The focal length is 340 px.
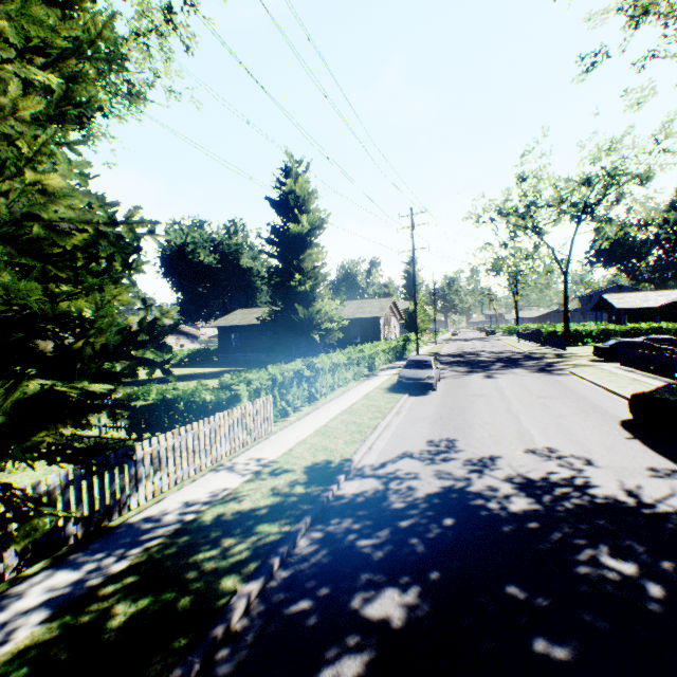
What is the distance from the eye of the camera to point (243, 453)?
9.41 metres

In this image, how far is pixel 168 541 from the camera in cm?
550

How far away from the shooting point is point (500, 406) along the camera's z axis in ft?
44.5

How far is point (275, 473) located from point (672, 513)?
7471mm

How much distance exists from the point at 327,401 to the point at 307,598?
1136cm

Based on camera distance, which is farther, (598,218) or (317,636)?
(598,218)

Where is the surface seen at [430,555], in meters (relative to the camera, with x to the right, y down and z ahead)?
(1.35, 3.21, 5.00)

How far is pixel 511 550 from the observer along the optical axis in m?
5.02

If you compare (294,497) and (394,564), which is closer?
(394,564)

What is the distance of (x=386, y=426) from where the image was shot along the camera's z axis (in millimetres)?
11641

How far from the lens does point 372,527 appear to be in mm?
5797

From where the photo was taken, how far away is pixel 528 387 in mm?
17141

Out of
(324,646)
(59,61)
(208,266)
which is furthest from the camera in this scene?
(208,266)

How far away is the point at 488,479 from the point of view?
732cm

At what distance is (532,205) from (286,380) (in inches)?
1394

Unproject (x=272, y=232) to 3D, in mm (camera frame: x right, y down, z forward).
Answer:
(-6107, -9819, 31266)

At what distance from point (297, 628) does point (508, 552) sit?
316cm

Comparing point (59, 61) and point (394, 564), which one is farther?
point (59, 61)

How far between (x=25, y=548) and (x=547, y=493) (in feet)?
26.5

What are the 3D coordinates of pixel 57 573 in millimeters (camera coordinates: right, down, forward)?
(-4029, 3376, 4855)

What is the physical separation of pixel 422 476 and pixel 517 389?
37.6 ft

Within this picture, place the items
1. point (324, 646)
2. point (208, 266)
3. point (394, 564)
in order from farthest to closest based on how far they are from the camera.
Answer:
point (208, 266) > point (394, 564) > point (324, 646)

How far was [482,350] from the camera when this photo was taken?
4116 centimetres
